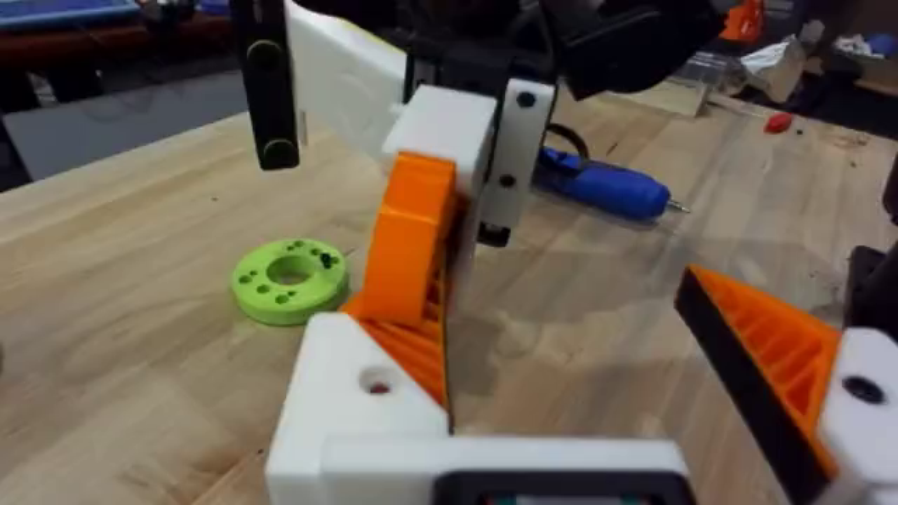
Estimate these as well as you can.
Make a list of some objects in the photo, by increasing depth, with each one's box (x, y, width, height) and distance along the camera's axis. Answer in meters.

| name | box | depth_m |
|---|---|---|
| orange plastic object | [689, 265, 150, 211] | 0.104 |
| orange plastic object | [361, 153, 94, 174] | 0.145 |
| green plastic ring | [230, 238, 118, 87] | 0.416 |
| blue screwdriver | [533, 147, 157, 73] | 0.521 |
| red plastic piece | [765, 112, 29, 21] | 0.755 |

